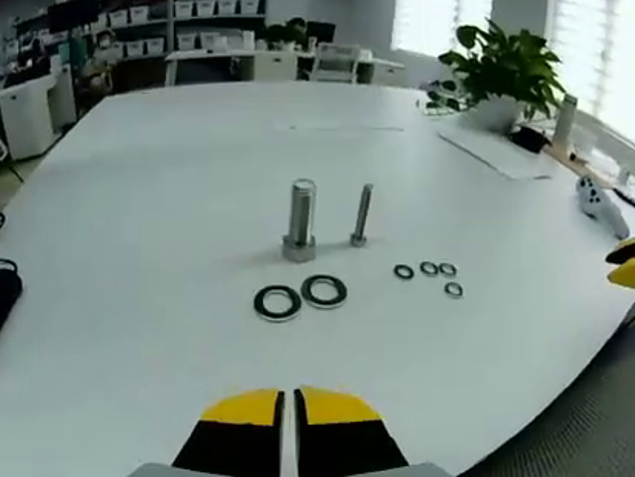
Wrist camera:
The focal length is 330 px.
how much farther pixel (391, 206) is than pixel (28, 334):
0.21m
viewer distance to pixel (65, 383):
0.15m
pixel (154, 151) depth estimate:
0.46m
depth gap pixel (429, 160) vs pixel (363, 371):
0.33m
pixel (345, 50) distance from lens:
2.81m
